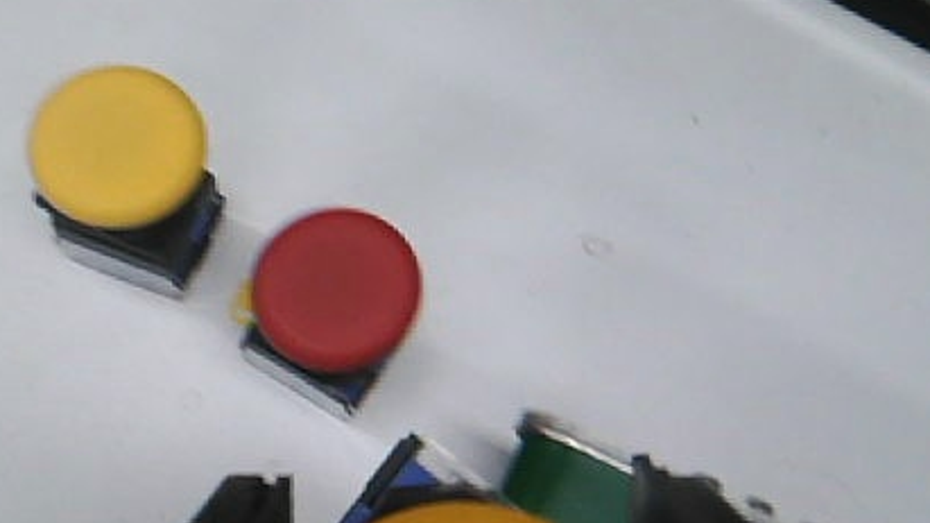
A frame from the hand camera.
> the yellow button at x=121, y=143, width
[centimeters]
3.7
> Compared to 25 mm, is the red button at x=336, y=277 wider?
yes
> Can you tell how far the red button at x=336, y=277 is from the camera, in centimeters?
25.1
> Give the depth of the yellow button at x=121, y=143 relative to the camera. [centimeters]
24.9
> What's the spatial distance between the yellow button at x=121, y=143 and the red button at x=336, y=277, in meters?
0.056
